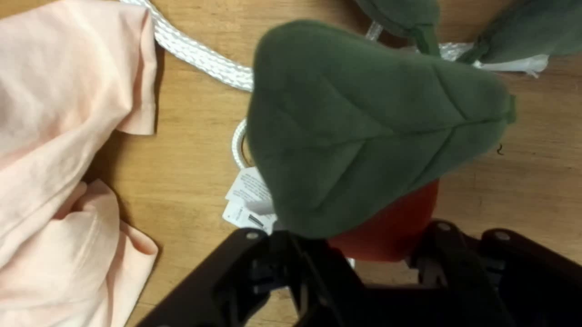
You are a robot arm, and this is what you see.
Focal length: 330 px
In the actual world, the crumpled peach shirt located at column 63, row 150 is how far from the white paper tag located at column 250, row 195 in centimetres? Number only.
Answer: 9.7
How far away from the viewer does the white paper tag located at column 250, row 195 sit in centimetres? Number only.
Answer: 19.5
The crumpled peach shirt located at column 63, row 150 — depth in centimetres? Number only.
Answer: 16.5
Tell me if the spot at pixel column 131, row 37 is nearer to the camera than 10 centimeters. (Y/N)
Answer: N
